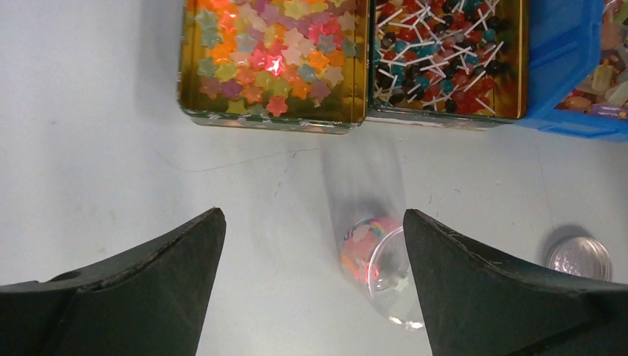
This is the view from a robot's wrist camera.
How far forward until the jaws are level with the blue bin at pixel column 566, row 67 (centimeters)? 18.5 cm.
Where is the gold tin at pixel column 275, row 55 left-right relative to the gripper fingers, and how far (centimeters)? 3.9 cm to the left.
How much approach distance remains between the fingertips and the round silver lid at pixel column 580, row 258 (centimeters)? 8.9 cm.
right shift needed to reach the round silver lid at pixel column 580, row 258? Yes.
